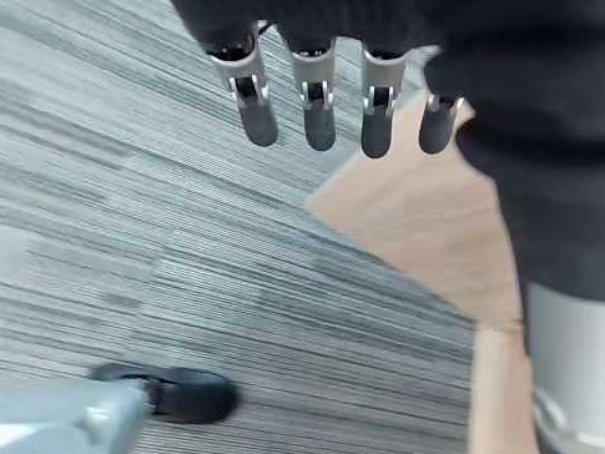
Find the depth of the point at (x=122, y=195). Use a full sentence.
The scene depth at the point at (x=122, y=195) is 21.2 inches.

If I'm looking through this camera, how far away is the point at (x=488, y=336)? Use a full sentence.
The camera is separated from the point at (x=488, y=336) by 28.9 inches.

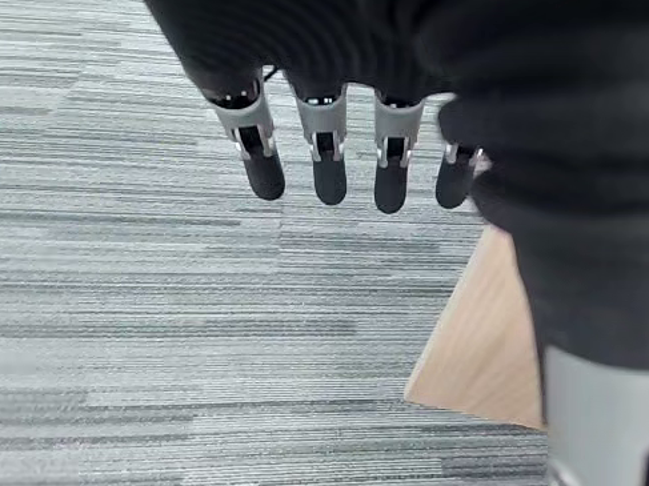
Find the depth of the point at (x=100, y=15). Use a full sentence.
The scene depth at the point at (x=100, y=15) is 40.0 inches.

If I'm looking through this camera, how far away is the point at (x=300, y=449)? Use a full sentence.
The camera is separated from the point at (x=300, y=449) by 18.3 inches.

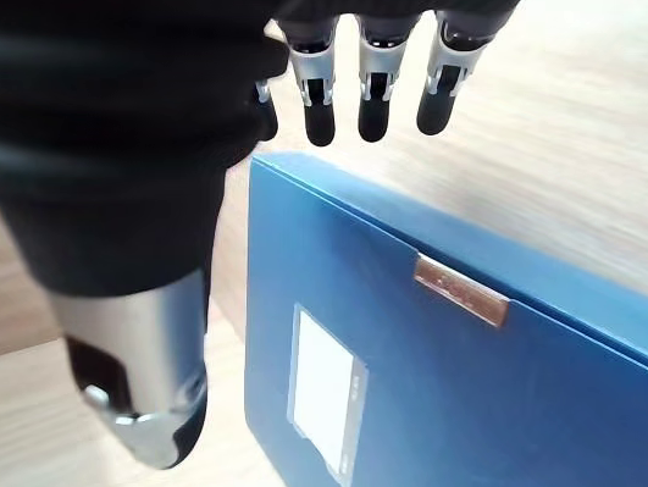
Find the depth of the point at (x=587, y=386). Use a full sentence.
The scene depth at the point at (x=587, y=386) is 6.0 inches.

If I'm looking through this camera, how far away is the point at (x=31, y=216)? Use a full sentence.
The camera is separated from the point at (x=31, y=216) by 2.5 inches.

